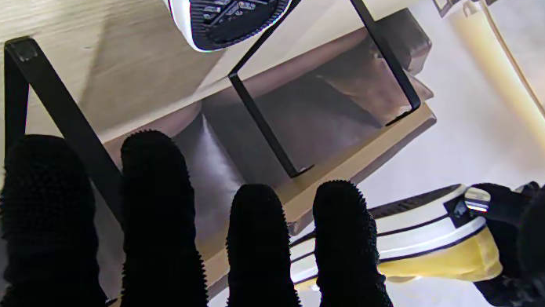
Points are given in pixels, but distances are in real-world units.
Report the point-to-point distance between the point at (166, 67) and the point at (114, 122). Roughly is fine.
Answer: Roughly 10 centimeters
From where this photo was taken, how far away is the point at (166, 67)? Roughly is fine.
Answer: Roughly 40 centimeters
By what amount is the point at (253, 174) deeper than the point at (130, 89)? Roughly is fine.
Answer: Roughly 18 centimeters
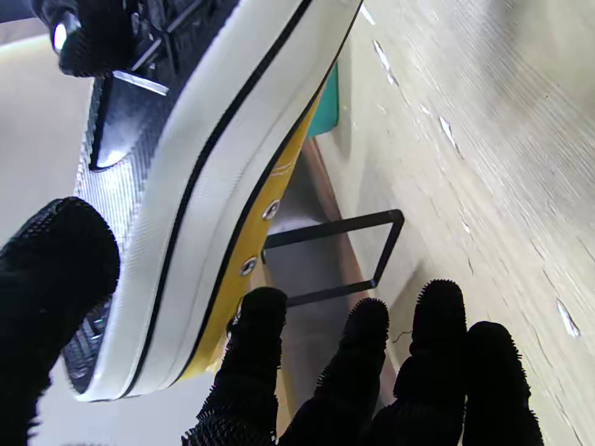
Report the point-to-point distance between the point at (46, 90) and the point at (320, 323). Roughly is fine.
Answer: Roughly 76 centimeters
From where this photo was taken, how far away is the point at (46, 90)? Roughly is fine.
Answer: Roughly 75 centimeters
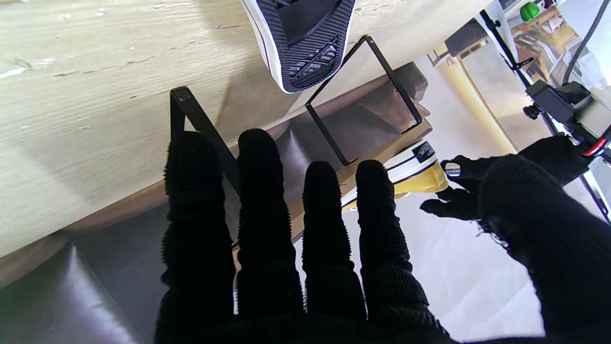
Report the point-to-point distance between the point at (334, 130) and the point at (361, 112). Roughly is fine.
Answer: Roughly 10 centimeters
From where this photo was taken, how far away is the point at (123, 105)? Roughly is fine.
Answer: Roughly 21 centimeters
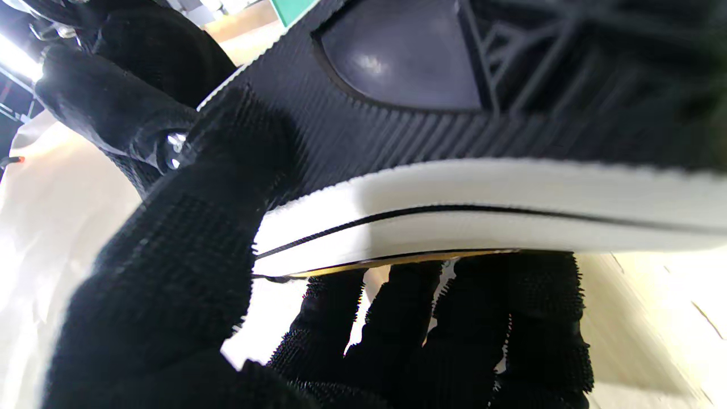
Report the point-to-point distance between the point at (201, 305) and the point at (597, 313). Roughly is fine.
Answer: Roughly 34 centimeters
From where this photo was taken, how far away is the point at (547, 297)? Roughly is fine.
Answer: Roughly 10 centimeters
